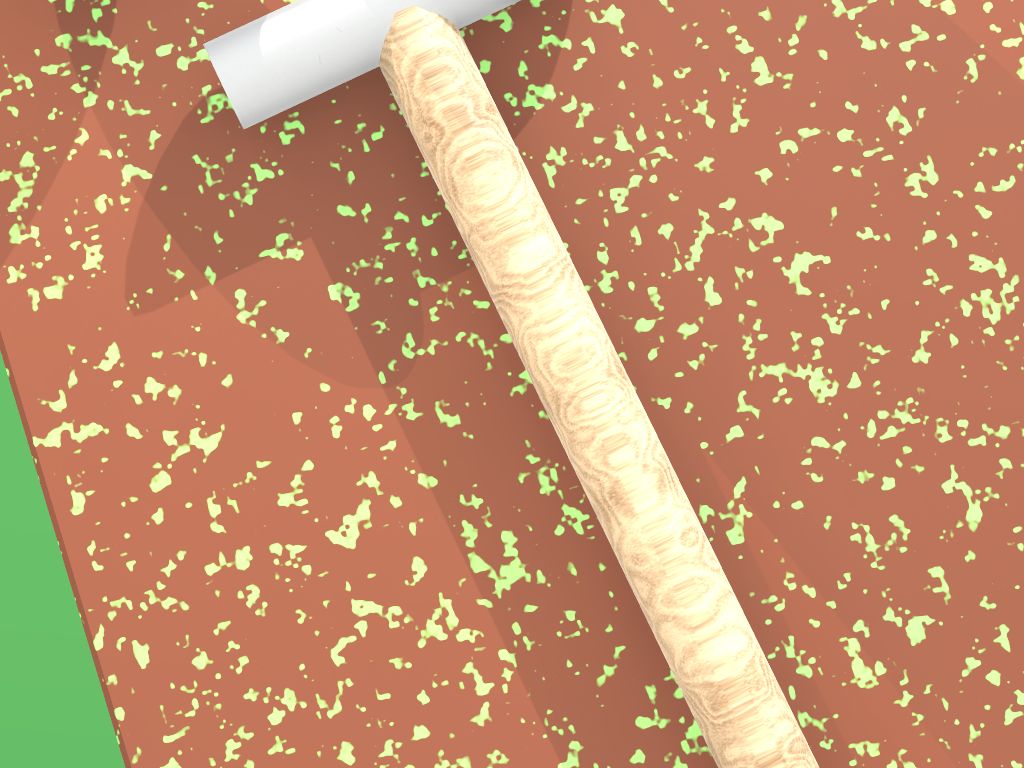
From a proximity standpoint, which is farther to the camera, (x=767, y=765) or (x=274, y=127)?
(x=274, y=127)

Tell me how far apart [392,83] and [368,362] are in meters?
0.079

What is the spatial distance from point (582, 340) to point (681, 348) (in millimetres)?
38

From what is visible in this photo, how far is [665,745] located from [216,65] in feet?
0.746

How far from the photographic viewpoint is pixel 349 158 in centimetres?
66.6

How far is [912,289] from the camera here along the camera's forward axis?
26.02 inches

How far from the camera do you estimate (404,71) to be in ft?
2.118

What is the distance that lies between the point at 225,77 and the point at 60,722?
0.986 metres

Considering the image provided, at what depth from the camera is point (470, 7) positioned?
65.1cm

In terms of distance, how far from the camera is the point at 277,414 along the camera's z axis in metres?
0.657

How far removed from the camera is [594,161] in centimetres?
66.6

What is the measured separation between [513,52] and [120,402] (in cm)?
15.2

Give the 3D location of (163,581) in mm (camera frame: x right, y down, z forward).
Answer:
(-98, 56, 652)

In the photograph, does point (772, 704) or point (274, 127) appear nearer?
point (772, 704)

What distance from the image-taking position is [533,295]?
0.635 metres

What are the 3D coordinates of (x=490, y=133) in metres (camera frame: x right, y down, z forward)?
(-0.006, -0.070, 0.643)

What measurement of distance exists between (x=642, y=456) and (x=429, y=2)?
0.141 meters

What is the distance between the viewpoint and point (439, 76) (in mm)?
643

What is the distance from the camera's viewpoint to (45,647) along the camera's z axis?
155.7 cm

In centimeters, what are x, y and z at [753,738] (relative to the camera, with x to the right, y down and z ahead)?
(6.5, 9.5, 62.0)
